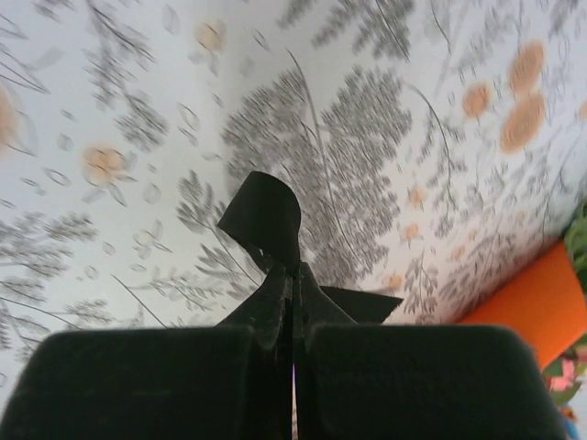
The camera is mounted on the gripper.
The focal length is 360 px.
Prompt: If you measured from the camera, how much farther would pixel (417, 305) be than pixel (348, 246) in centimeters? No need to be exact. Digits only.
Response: 8

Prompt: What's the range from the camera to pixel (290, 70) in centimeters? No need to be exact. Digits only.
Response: 16

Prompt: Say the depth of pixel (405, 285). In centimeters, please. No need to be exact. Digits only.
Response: 29

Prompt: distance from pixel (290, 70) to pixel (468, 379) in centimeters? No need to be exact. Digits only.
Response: 15

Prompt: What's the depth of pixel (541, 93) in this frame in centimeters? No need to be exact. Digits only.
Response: 24

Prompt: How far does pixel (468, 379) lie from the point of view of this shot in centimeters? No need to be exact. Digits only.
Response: 3

